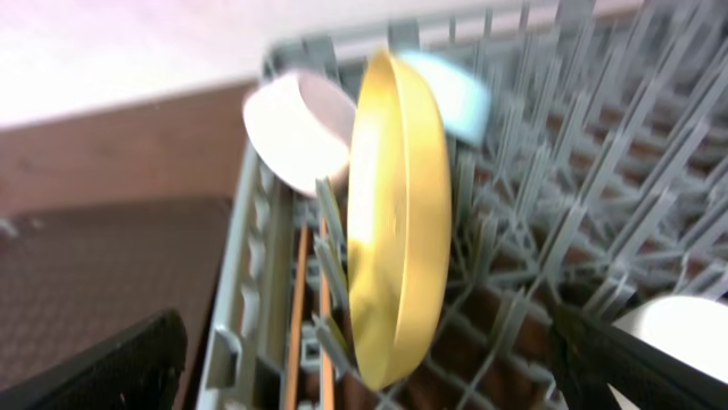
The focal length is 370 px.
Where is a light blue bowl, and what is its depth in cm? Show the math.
Location: (461, 92)
Edge pixels: (431, 54), (484, 136)
Size in the image = sqrt((484 - 431)**2 + (136 - 54)**2) = 98 px
Physical size ~ 8.1 cm
Depth = focal length * physical size / size in the image = 370 * 8.1 / 98 = 30.6 cm
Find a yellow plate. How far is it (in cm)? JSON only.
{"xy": [388, 211], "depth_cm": 26.6}
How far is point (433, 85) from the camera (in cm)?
29.3
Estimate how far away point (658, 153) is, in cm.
33.9
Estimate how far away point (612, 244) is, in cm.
27.4
